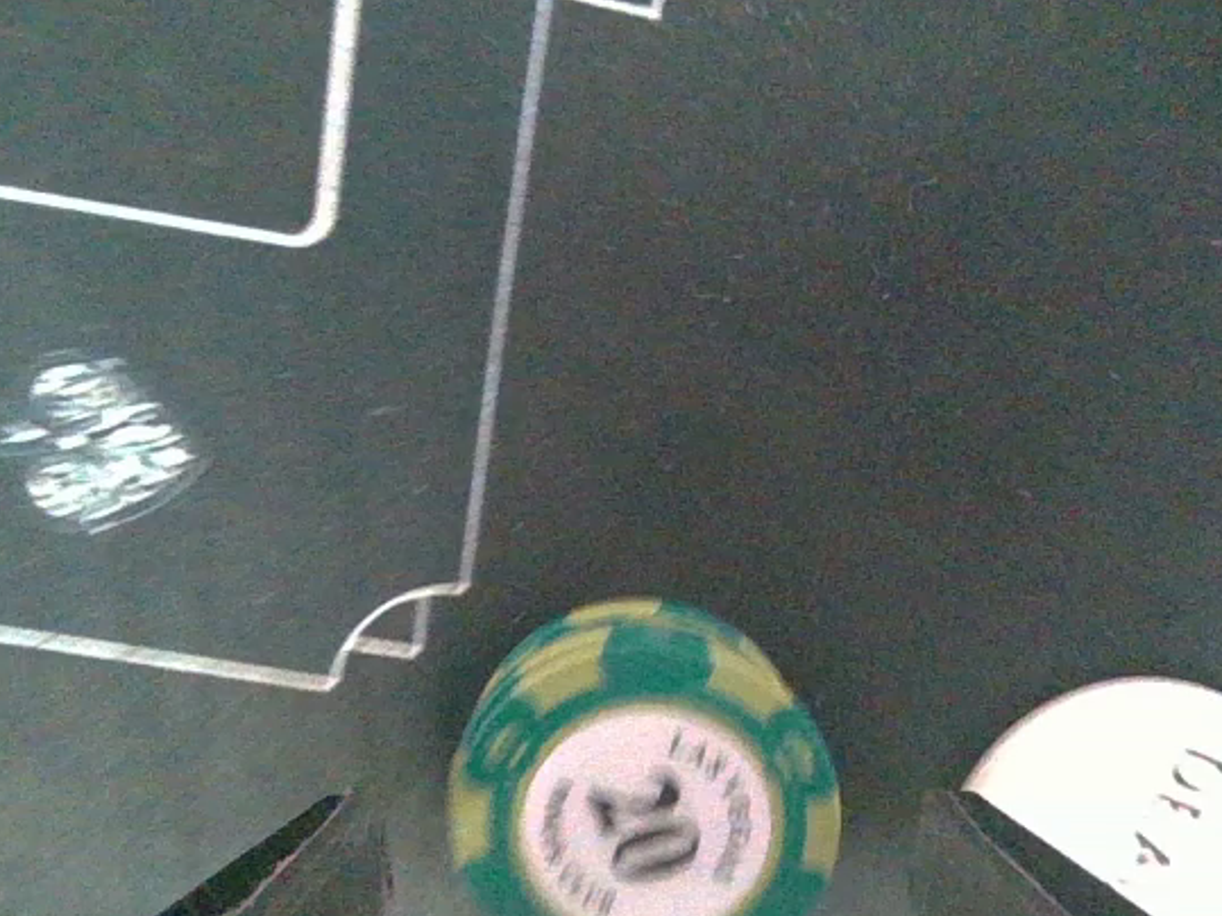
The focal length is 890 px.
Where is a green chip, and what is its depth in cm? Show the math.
Position in the image: (647, 810)
Opposite edges: (489, 915), (790, 696)
Size in the image = sqrt((790 - 489)^2 + (915 - 696)^2) = 372 px
True size ≈ 3.9 cm
Distance = focal length * true size / size in the image = 890 * 3.9 / 372 = 9.3 cm
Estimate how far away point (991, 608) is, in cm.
10.5
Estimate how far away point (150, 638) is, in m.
0.10
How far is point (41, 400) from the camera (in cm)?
9.9
